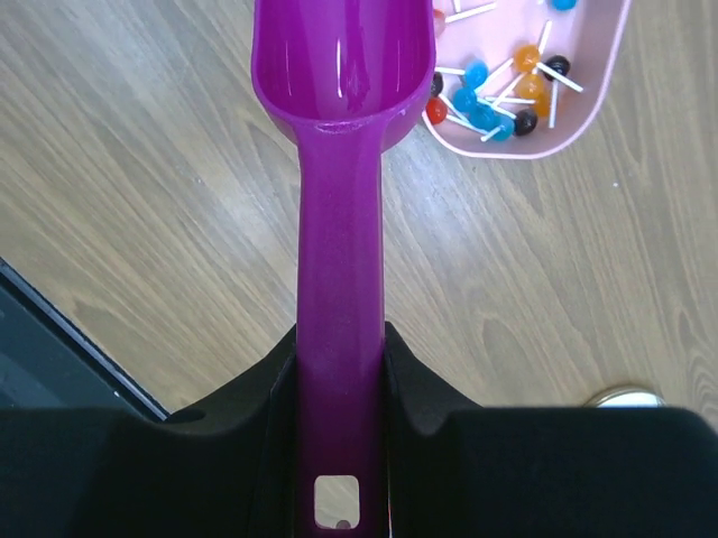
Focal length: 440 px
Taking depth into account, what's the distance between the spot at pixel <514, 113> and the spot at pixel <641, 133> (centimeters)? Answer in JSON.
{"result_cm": 9.4}
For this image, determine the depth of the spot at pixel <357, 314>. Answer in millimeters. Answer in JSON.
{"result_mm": 113}
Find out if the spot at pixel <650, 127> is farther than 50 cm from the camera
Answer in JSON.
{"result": false}
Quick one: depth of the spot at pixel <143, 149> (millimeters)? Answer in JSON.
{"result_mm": 260}
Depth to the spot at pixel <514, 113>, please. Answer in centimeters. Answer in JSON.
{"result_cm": 26.5}
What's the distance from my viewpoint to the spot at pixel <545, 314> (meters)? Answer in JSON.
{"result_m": 0.346}
